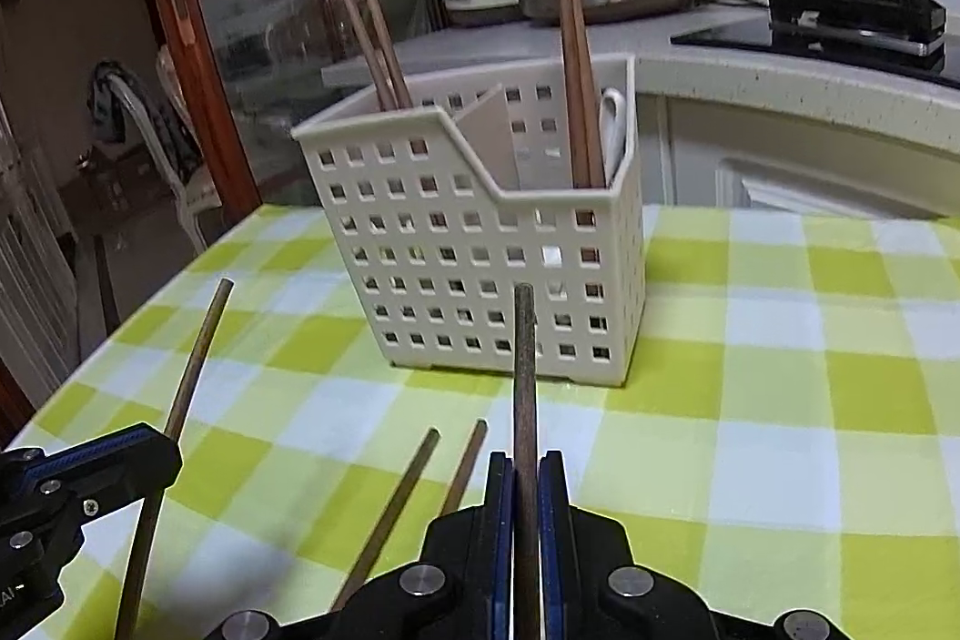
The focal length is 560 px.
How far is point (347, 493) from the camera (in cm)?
25.3
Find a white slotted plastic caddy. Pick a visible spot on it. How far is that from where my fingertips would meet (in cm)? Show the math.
Where the fingertips would meet: pixel (529, 490), depth ≈ 12.9 cm
White slotted plastic caddy: pixel (436, 228), depth ≈ 25.1 cm
Forward = object depth - fingertip depth = 25.1 - 12.9 = 12.2 cm
Right of the fingertips ≈ -4.1 cm
Down from the fingertips ≈ -8.5 cm
Total distance = √(forward² + right² + down²) = √(12.2² + (-4.1)² + (-8.5)²) = 15.4 cm
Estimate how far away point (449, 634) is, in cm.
7.1
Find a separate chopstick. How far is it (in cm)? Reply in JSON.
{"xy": [385, 523], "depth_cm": 23.6}
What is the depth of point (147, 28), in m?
3.95
